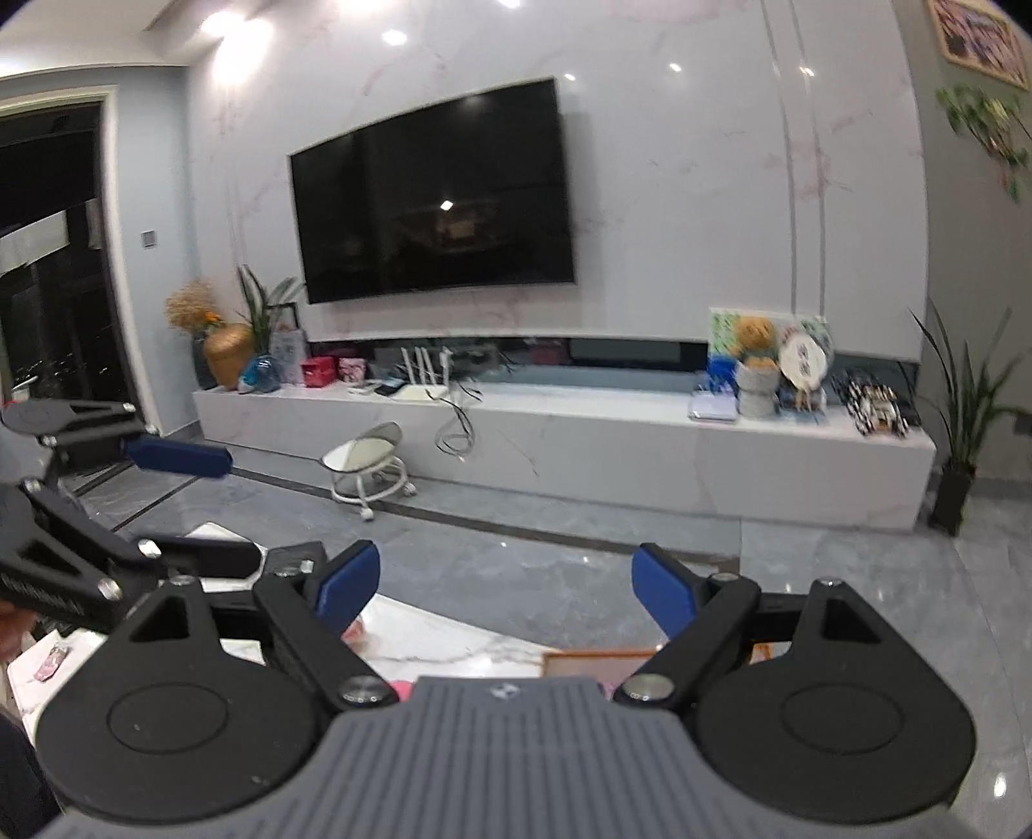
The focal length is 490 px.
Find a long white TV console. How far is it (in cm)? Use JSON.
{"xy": [581, 446], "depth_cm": 154.6}
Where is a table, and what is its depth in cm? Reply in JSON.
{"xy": [439, 633], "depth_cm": 59.7}
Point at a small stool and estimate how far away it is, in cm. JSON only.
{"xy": [368, 465], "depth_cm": 162.9}
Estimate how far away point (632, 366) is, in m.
1.680
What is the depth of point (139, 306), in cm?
219.4
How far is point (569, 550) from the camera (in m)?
1.384
